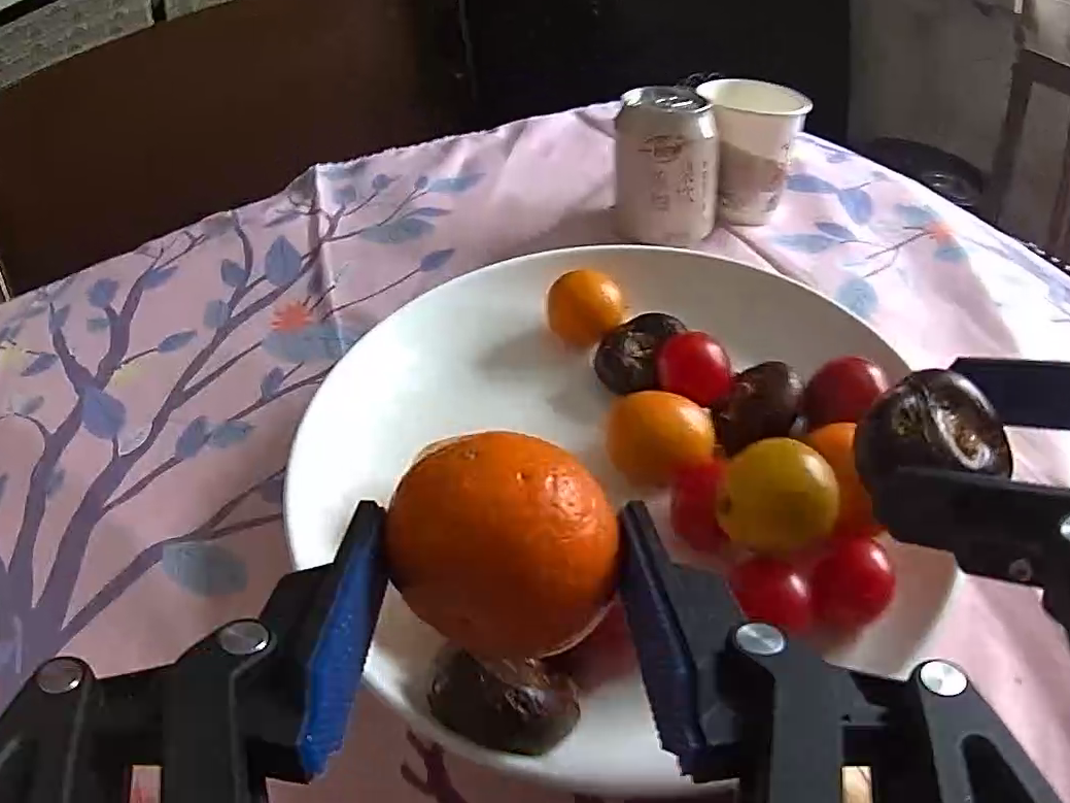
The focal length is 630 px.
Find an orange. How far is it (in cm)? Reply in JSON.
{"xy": [499, 537], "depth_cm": 9.6}
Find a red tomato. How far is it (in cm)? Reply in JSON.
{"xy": [694, 365], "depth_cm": 23.9}
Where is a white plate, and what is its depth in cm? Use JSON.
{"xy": [471, 356], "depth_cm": 29.6}
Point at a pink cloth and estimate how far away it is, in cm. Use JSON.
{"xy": [76, 491], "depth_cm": 26.0}
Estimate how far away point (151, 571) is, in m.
0.223
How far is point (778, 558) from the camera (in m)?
0.175
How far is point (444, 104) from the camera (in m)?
1.056
